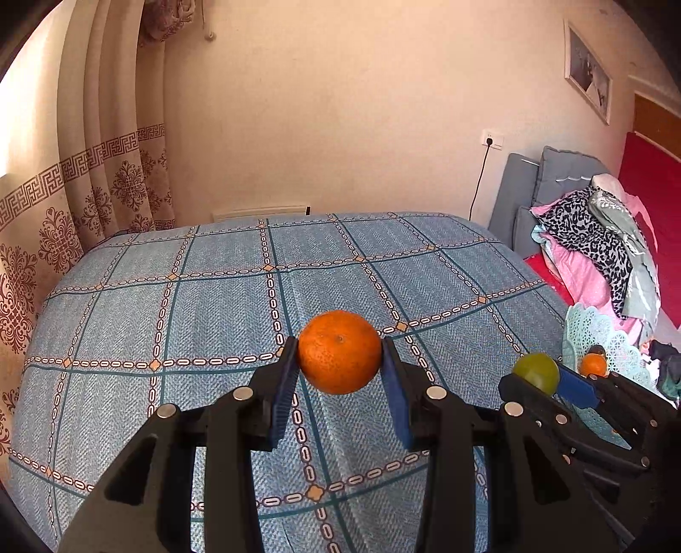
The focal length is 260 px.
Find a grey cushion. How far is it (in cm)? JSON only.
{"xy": [526, 246], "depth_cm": 123.6}
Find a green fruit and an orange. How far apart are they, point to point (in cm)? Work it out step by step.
Green fruit: pixel (537, 369), depth: about 11.2 cm
Orange: pixel (339, 346), depth: about 10.6 cm
Difference across the image: about 11.7 cm
Depth difference = 11.2 - 10.6 = 0.6 cm
Distance = sqrt(difference across the image^2 + depth difference^2) = sqrt(11.7^2 + 0.6^2) = 11.7 cm
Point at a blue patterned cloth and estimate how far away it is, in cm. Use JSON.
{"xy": [173, 315], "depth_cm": 24.3}
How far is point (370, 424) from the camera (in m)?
0.19
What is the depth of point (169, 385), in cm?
18.3
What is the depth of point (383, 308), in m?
0.29
